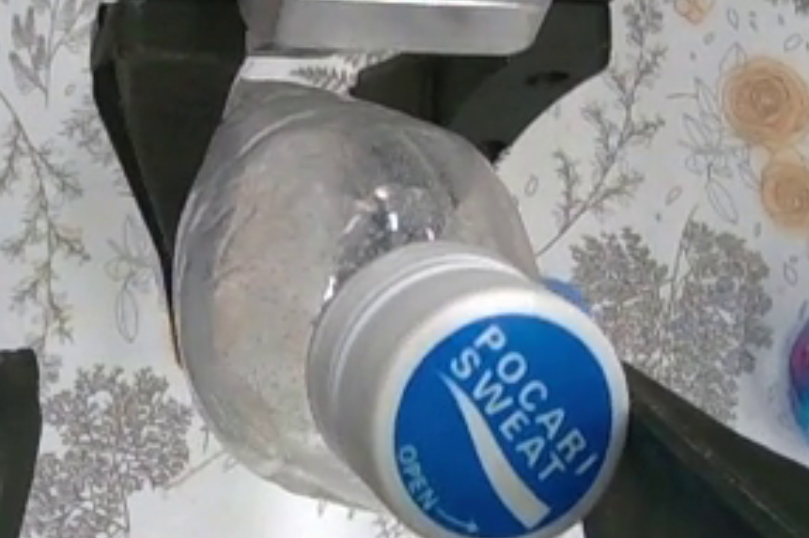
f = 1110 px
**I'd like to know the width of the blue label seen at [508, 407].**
Probably around 2.4 centimeters.

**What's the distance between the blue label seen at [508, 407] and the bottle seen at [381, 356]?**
It comes to 1.4 centimeters.

